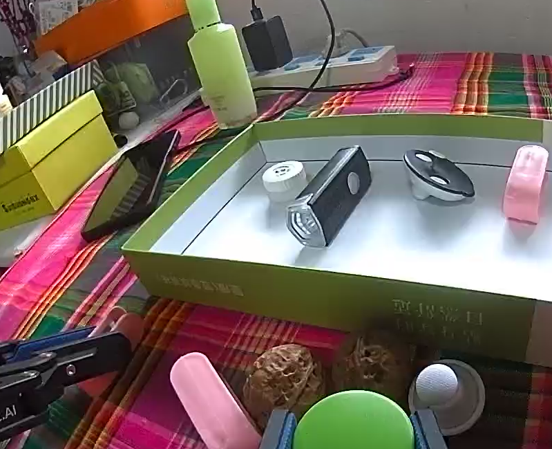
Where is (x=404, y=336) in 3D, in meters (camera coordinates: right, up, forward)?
(0.049, -0.043, 0.155)

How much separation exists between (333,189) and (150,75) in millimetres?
514

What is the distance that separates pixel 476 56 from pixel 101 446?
20.95 inches

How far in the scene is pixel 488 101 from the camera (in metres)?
0.33

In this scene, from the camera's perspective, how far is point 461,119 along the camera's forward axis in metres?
0.23

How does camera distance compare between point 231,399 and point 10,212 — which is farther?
point 10,212

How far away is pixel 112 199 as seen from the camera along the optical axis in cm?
37.7

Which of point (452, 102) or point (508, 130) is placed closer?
point (508, 130)

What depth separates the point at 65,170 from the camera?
47.7 centimetres

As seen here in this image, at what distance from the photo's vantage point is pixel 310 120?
290mm

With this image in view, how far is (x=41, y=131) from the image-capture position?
44.3cm

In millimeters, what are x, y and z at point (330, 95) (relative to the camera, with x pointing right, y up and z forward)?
(54, 141, 443)

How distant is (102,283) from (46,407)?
16.0cm

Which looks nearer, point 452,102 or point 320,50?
point 452,102

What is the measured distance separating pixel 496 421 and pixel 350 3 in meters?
0.63

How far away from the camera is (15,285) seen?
34.8 centimetres

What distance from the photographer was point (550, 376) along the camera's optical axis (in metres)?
0.12

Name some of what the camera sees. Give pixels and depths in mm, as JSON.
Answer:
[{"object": "white cap", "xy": [282, 177], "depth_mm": 264}, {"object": "black lamp", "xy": [331, 197], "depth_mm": 224}, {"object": "white ball holder", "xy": [448, 389], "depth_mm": 106}, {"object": "green-topped white knob", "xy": [354, 448], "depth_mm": 93}, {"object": "pink clip", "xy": [525, 185], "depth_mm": 182}, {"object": "grey disc", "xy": [437, 177], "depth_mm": 214}]
